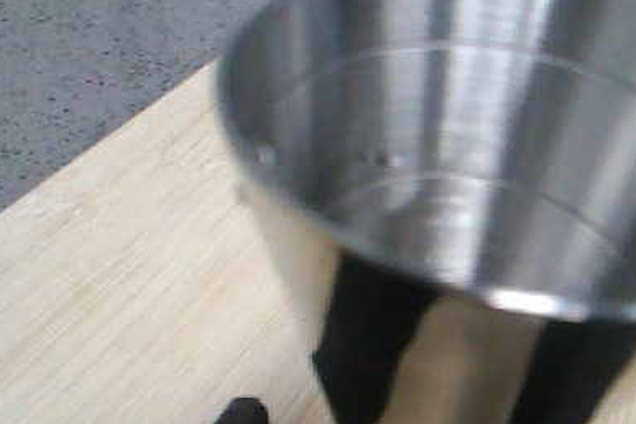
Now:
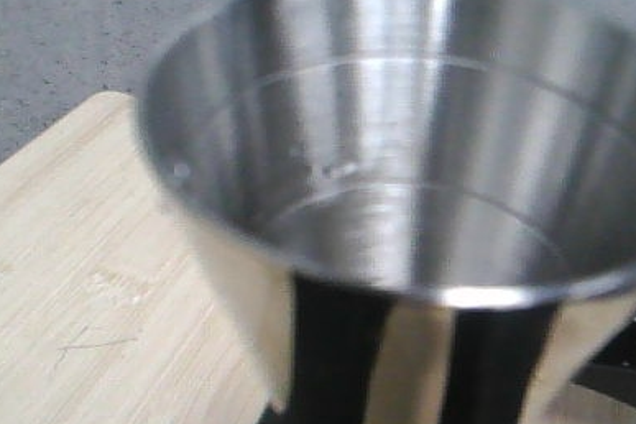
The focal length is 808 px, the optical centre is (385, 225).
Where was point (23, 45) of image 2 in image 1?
out of view
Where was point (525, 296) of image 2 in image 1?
moved
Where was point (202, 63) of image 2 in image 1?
moved
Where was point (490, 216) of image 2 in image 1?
moved
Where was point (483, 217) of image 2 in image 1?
moved
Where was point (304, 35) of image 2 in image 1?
moved
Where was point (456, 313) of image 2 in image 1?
moved
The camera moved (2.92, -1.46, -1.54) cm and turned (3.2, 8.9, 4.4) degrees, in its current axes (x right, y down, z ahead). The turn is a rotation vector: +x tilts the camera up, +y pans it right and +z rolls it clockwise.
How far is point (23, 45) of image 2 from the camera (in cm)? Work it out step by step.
In image 1: out of view, so can't triangulate
Depth ≈ 38.5 cm
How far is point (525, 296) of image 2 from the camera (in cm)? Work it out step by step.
In image 1: it moved, so can't triangulate
Depth ≈ 6.4 cm
